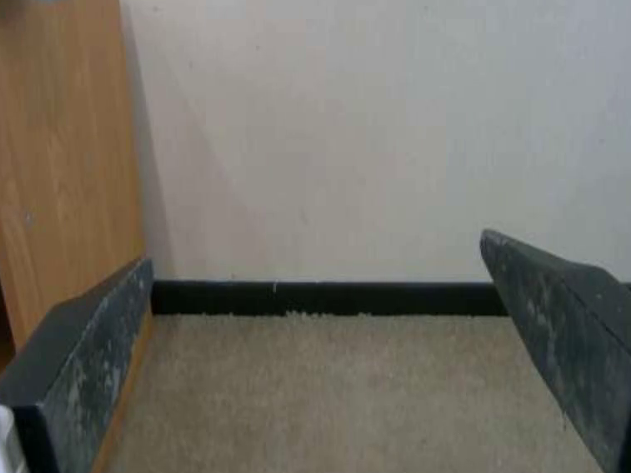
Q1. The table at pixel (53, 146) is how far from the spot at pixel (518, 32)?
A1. My estimate is 63.5 centimetres.

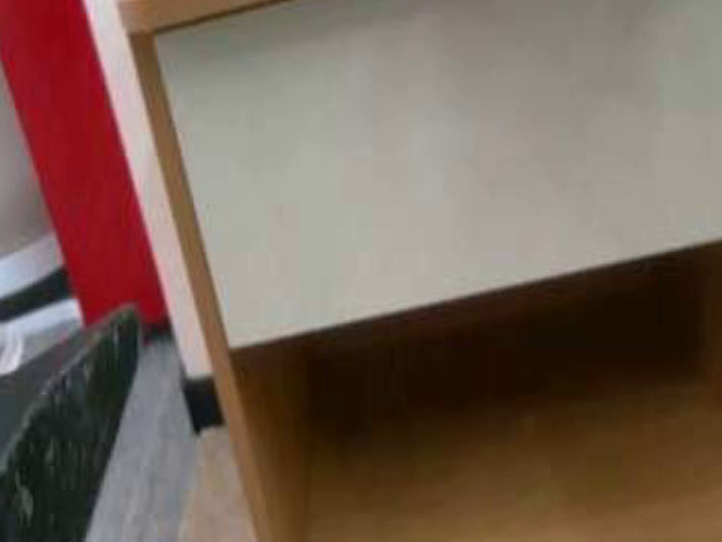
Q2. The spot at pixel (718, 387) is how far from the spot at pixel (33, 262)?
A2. My estimate is 91.3 centimetres.

